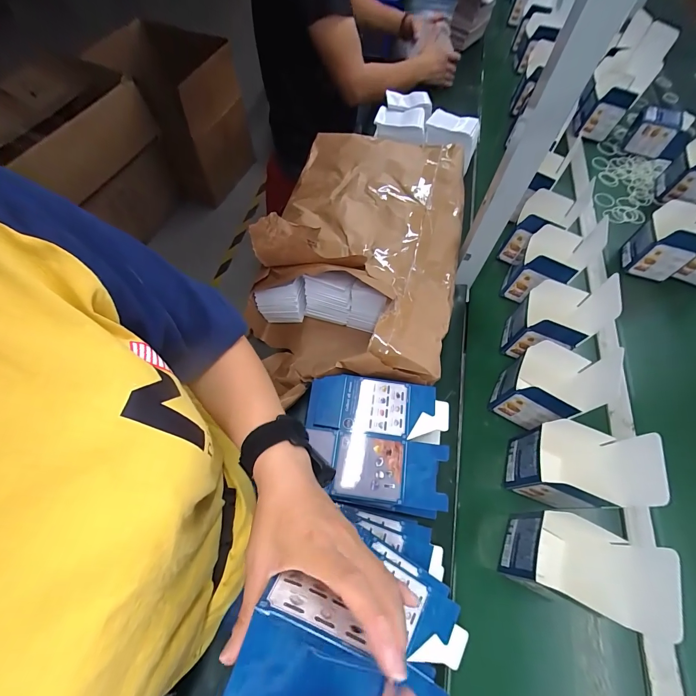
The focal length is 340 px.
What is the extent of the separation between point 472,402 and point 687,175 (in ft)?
2.287

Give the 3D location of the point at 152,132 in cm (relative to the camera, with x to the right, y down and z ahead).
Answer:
(-73.4, -80.8, 127.8)

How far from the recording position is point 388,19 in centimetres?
101.0

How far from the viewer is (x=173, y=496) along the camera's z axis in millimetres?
199

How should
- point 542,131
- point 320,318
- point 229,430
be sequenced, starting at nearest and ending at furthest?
1. point 229,430
2. point 542,131
3. point 320,318

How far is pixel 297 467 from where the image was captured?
26.8 centimetres

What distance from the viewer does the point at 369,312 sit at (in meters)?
0.574

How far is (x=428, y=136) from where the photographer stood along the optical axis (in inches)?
29.88

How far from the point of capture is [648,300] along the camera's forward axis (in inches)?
27.65

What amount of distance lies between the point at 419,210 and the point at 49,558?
0.634m

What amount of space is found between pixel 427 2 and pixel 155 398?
1593 mm

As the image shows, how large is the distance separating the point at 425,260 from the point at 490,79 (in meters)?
0.959

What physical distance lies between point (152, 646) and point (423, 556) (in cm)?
33.9

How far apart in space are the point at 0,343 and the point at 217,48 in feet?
5.431

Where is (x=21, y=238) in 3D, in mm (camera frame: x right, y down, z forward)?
(-161, -54, 167)

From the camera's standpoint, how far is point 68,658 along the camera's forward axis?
0.508ft

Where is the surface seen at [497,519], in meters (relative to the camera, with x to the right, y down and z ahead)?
(0.226, 0.259, 0.515)

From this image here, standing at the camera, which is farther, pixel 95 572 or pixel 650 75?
pixel 650 75

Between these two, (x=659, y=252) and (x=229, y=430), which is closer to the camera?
(x=229, y=430)

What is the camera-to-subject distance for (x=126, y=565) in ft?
0.582

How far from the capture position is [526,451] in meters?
0.488

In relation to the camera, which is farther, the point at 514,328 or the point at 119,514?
the point at 514,328

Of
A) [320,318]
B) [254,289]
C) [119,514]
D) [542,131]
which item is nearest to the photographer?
[119,514]
